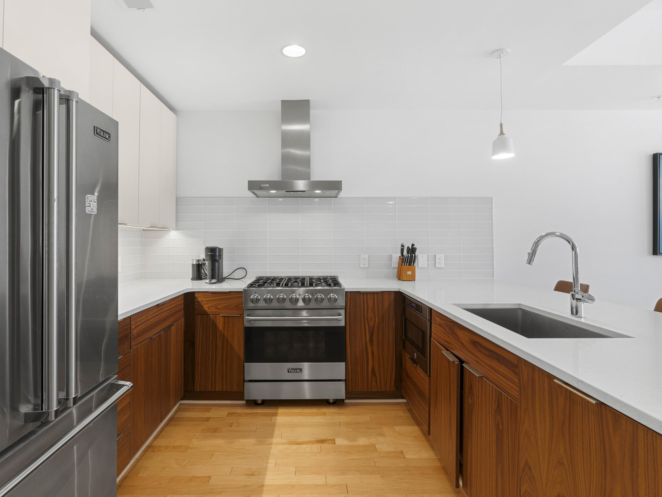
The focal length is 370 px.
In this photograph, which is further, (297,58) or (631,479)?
(297,58)

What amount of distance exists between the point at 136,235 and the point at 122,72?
137 centimetres

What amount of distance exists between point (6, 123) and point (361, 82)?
239 centimetres

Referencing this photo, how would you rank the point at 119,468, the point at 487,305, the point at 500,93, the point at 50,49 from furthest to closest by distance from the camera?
the point at 500,93
the point at 487,305
the point at 119,468
the point at 50,49

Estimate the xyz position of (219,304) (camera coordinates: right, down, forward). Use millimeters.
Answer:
(-816, 407, 2637)

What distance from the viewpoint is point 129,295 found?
2212 millimetres

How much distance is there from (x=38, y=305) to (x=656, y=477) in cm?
133

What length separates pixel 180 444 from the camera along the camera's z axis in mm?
2114

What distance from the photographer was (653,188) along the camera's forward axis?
11.3ft

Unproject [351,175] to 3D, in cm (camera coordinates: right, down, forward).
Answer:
(17, -65, 335)

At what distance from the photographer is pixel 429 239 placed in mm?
3378

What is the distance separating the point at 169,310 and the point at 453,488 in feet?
6.09

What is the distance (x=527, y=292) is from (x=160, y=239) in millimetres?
2889

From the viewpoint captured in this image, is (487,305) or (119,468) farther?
(487,305)

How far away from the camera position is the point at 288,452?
2.05m

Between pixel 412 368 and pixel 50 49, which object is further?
pixel 412 368

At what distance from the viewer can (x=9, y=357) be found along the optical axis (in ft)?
2.48

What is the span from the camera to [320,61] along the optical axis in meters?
2.41

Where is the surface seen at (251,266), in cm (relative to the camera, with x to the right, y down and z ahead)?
(-72, 16, 326)

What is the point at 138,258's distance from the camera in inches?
122

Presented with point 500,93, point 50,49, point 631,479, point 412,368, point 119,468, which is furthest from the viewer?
point 500,93

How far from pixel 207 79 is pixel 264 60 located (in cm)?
52

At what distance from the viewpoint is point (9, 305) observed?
0.75 metres
